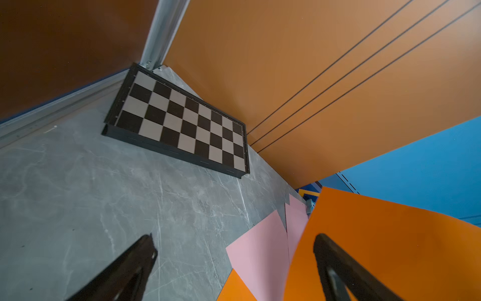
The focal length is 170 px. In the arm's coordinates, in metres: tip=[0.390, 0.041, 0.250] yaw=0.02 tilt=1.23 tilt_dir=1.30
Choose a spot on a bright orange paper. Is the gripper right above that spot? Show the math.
Bright orange paper: pixel (234, 291)
Where the gripper would land: (131, 269)
Error right in the picture ≈ 0.186 m
Error up in the picture ≈ -0.024 m
Picture right, in the arm's axes = (cos(yaw), sin(yaw)) = (cos(0.02), sin(0.02)) = (1.000, 0.020)
Picture up, in the arm's axes = (-sin(yaw), cos(yaw)) = (-0.020, 1.000)
Move = error right × picture right + error up × picture up = 0.186 × (1.000, 0.020) + (-0.024) × (-0.020, 1.000) = (0.186, -0.020) m
New position = tip + move = (0.390, 0.041) + (0.186, -0.020) = (0.576, 0.021) m
Distance to move = √(0.186² + (-0.020)²) = 0.187 m
Lined up (within 0.02 m)? 0.187 ≥ 0.02, so no
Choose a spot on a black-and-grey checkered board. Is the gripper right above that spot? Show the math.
Black-and-grey checkered board: pixel (159, 113)
Where the gripper would land: (131, 269)
Error right in the picture ≈ -0.041 m, ignoring height (the point only appears right of the landing spot because of the viewpoint)
Error up in the picture ≈ 0.238 m
Picture right, in the arm's axes = (cos(yaw), sin(yaw)) = (cos(0.02), sin(0.02)) = (1.000, 0.020)
Picture up, in the arm's axes = (-sin(yaw), cos(yaw)) = (-0.020, 1.000)
Move = error right × picture right + error up × picture up = -0.041 × (1.000, 0.020) + 0.238 × (-0.020, 1.000) = (-0.046, 0.237) m
New position = tip + move = (0.390, 0.041) + (-0.046, 0.237) = (0.344, 0.278) m
Distance to move = √((-0.046)² + 0.237²) = 0.241 m
Lined up (within 0.02 m)? 0.241 ≥ 0.02, so no
